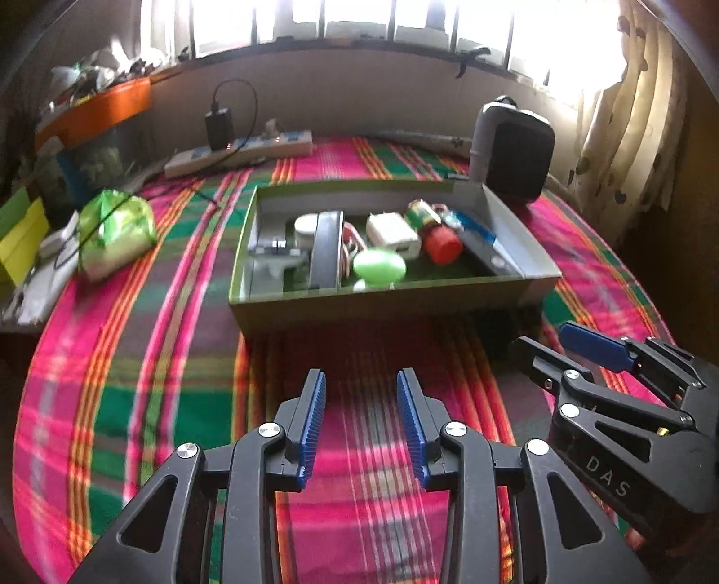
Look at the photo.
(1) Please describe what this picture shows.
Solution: Black gripper jaws with blue pads face an open box of assorted small items on a table covered with a colourful plaid cloth, with a window behind it.
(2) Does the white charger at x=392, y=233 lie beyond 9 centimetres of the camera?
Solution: yes
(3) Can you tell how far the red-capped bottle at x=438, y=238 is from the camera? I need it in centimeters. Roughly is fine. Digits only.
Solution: 20
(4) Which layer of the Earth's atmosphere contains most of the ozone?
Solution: The stratosphere
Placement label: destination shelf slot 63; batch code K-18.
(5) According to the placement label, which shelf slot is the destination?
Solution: Slot 63
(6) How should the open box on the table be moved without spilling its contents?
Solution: Keep it level and move slowly.
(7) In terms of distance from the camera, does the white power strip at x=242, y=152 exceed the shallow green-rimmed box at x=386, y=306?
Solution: yes
